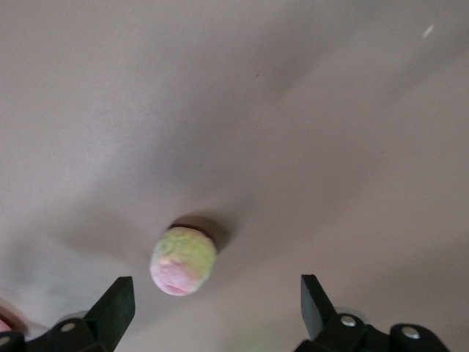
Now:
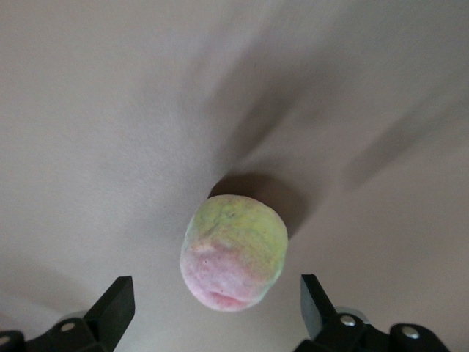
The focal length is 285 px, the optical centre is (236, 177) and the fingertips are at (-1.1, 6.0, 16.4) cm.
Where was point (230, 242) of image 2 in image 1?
[180, 259]
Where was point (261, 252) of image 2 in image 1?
[197, 265]
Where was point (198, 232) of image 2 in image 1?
[162, 252]
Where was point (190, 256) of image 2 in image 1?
[156, 265]
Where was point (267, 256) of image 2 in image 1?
[200, 267]
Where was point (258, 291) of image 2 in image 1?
[193, 286]
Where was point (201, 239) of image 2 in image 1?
[164, 257]
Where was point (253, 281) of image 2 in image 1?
[191, 281]
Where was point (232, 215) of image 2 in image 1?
[183, 243]
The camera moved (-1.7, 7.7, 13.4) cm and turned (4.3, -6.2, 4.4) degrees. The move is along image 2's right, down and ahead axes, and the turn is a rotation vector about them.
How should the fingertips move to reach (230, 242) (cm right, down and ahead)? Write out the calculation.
Same point in image 1: (180, 259)
Lens distortion: small
Without the rotation = (180, 259) rotated by (-4.3, 6.2, -4.4) degrees = (218, 284)
Parallax in y = 284 - 242 = 42 px
Pixels from centre = 284 - 177 = 107 px
Depth = (focal length * move down - pixels from centre * move ahead) / parallax = (285 * 7.7 - 107 * 13.4) / 42 = (2194.5 - 1433.8) / 42 = 760.7 / 42 = 18.1 cm
Right of the camera = (x - centre x) * depth / focal length = (230 - 236) * 18.1 / 285 = -0.4 cm
Down from the camera = (y - centre y) * depth / focal length = (242 - 177) * 18.1 / 285 = 4.1 cm
From the fingertips = (right, down, depth) - fingertips = (-0.4, 4.1, 18.1) - (-1.1, 6.0, 16.4) = (0.7, -1.9, 1.7) cm
If I closed now, would that point be between the fingertips? no
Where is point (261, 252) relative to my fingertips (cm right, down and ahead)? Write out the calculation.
Same point in image 1: (197, 265)
Lens distortion: small
Without the rotation = (197, 265) rotated by (-4.3, 6.2, -4.4) degrees = (235, 290)
Parallax in y = 290 - 252 = 38 px
Pixels from centre = 290 - 177 = 113 px
Depth = (focal length * move down - pixels from centre * move ahead) / parallax = (285 * 7.7 - 113 * 13.4) / 38 = (2194.5 - 1514.2) / 38 = 680.3 / 38 = 17.9 cm
Right of the camera = (x - centre x) * depth / focal length = (261 - 236) * 17.9 / 285 = 1.6 cm
Down from the camera = (y - centre y) * depth / focal length = (252 - 177) * 17.9 / 285 = 4.7 cm
From the fingertips = (right, down, depth) - fingertips = (1.6, 4.7, 17.9) - (-1.1, 6.0, 16.4) = (2.7, -1.3, 1.5) cm
If I closed now, would that point be between the fingertips? no
